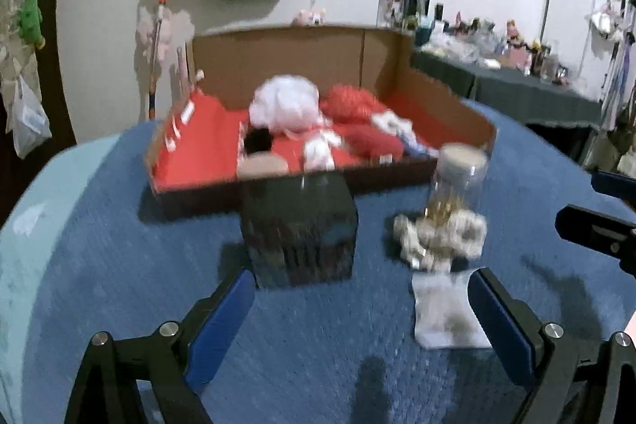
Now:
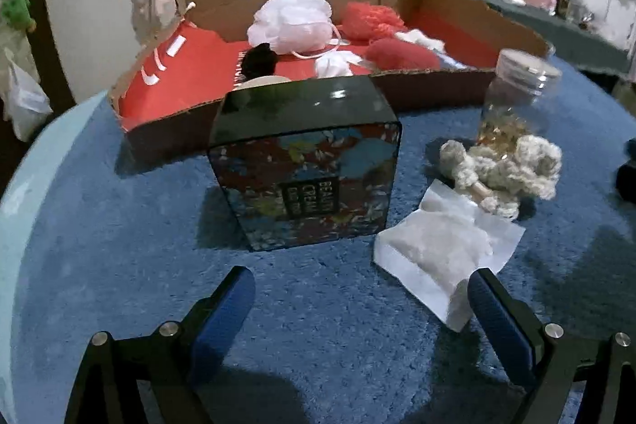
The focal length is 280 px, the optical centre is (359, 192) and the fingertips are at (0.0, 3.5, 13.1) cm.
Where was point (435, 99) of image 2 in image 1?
[395, 181]
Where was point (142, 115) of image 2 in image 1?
[167, 179]
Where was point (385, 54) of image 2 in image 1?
[360, 140]
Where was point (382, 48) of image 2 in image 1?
[358, 135]
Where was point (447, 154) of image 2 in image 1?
[398, 227]
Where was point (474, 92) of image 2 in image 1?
[426, 175]
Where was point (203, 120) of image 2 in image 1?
[221, 191]
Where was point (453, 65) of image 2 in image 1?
[415, 149]
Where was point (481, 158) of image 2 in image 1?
[425, 227]
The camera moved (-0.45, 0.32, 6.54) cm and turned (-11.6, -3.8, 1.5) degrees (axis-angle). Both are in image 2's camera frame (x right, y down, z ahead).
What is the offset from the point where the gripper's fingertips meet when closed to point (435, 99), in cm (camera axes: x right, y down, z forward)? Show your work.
In image 1: (395, 181)
Lens distortion: too large to triangulate
Depth by eye ≈ 20.3 cm
Right of the camera ≈ 5.9 cm
Down from the camera ≈ -7.3 cm
From the fingertips = (right, down, depth) − fingertips = (5.9, -7.3, 20.3) − (0.0, 3.5, 13.1) = (5.9, -10.8, 7.2) cm
Between the fingers? no
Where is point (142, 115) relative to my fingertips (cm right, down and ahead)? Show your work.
In image 1: (167, 179)
Lens distortion: too large to triangulate
Depth by eye ≈ 16.0 cm
Right of the camera ≈ -16.5 cm
Down from the camera ≈ -5.9 cm
From the fingertips = (right, down, depth) − fingertips = (-16.5, -5.9, 16.0) − (0.0, 3.5, 13.1) = (-16.5, -9.4, 2.9) cm
Between the fingers? no
